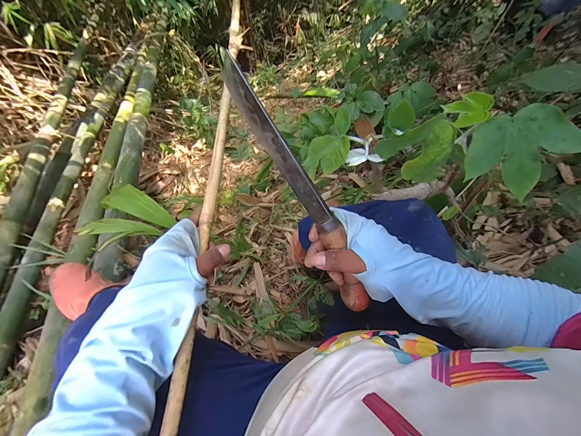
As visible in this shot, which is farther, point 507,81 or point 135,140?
point 507,81

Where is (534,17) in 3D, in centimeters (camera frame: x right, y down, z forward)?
(155.7, -128.0, 165.0)

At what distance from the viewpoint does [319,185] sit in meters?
1.092

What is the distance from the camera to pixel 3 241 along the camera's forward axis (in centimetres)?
87.1

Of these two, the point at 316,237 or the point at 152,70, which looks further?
the point at 152,70

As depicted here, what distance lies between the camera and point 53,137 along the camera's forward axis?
4.053ft

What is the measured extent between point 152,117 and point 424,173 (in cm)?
276.9

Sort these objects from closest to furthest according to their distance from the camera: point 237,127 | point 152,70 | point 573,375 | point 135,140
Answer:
1. point 573,375
2. point 135,140
3. point 152,70
4. point 237,127

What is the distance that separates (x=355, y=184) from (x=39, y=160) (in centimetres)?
134.3

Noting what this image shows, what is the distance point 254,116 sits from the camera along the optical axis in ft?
0.998

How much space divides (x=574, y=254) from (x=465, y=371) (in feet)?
0.778

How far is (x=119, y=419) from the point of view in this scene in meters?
0.212

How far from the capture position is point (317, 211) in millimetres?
317

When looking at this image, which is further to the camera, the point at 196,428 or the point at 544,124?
the point at 196,428

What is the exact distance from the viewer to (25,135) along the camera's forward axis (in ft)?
6.067

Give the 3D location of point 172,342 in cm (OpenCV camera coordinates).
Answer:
(-11.8, 12.4, 25.9)

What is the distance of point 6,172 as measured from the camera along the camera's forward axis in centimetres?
132.8

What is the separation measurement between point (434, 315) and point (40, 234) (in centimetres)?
126.9

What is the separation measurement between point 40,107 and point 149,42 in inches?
36.54

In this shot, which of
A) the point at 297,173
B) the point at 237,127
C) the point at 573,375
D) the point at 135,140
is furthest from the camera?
the point at 237,127

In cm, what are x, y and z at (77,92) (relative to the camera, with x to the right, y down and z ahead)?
(-166.2, -98.1, 201.7)

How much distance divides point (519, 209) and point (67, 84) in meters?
2.191

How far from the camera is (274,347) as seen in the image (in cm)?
60.3
